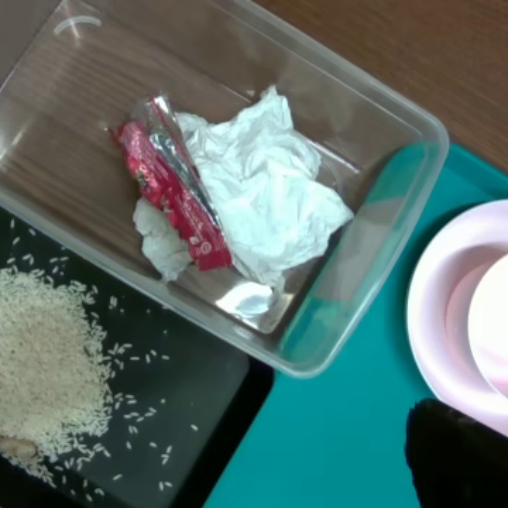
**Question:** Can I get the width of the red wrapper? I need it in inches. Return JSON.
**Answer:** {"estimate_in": 1.6}

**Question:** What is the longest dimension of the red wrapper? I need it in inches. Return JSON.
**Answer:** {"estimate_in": 4.9}

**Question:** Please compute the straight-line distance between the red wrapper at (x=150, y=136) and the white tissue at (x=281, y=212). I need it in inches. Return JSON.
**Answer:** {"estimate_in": 4.4}

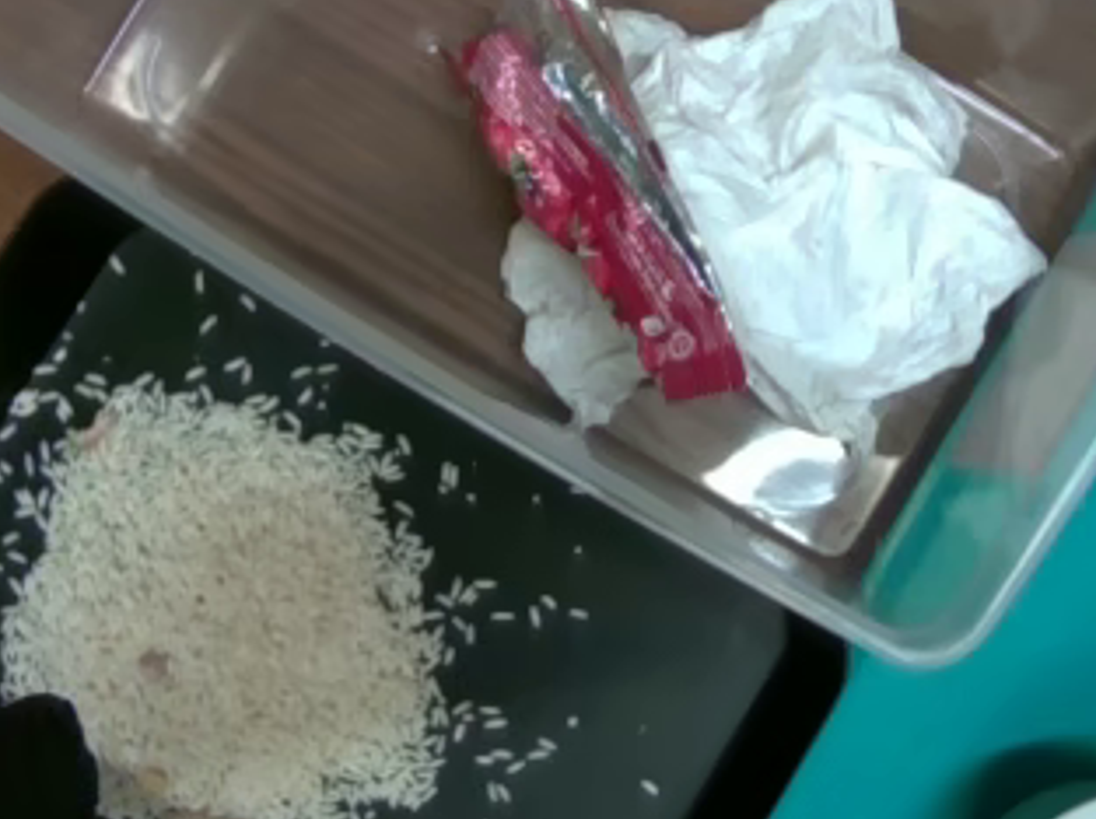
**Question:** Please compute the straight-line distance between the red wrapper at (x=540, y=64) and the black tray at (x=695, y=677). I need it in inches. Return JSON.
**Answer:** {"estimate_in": 7.7}

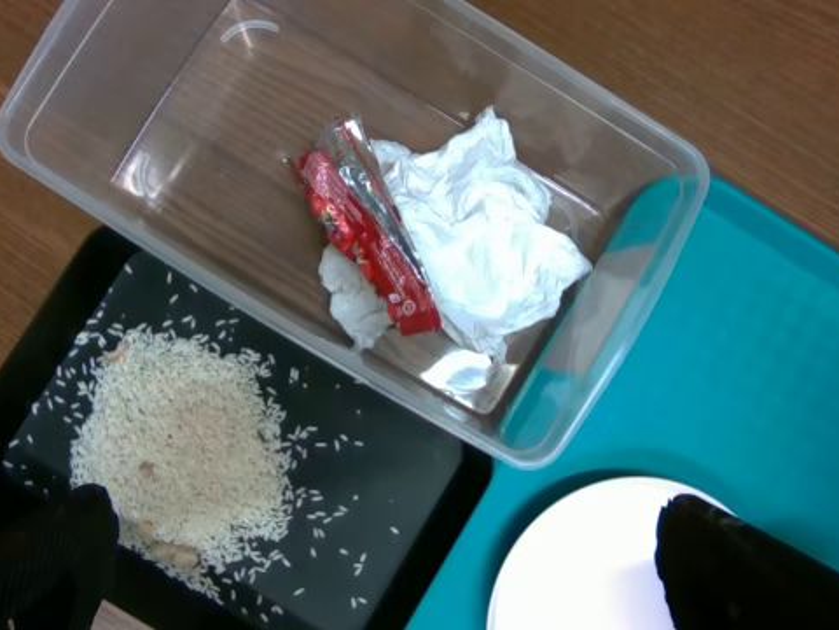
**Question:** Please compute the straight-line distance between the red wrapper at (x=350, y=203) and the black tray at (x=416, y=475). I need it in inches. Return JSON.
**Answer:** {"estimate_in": 6.9}

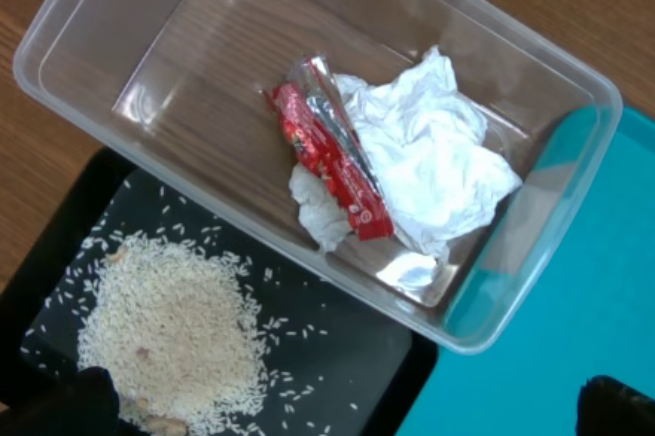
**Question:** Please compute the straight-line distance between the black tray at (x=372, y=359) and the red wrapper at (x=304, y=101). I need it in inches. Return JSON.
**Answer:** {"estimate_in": 7.6}

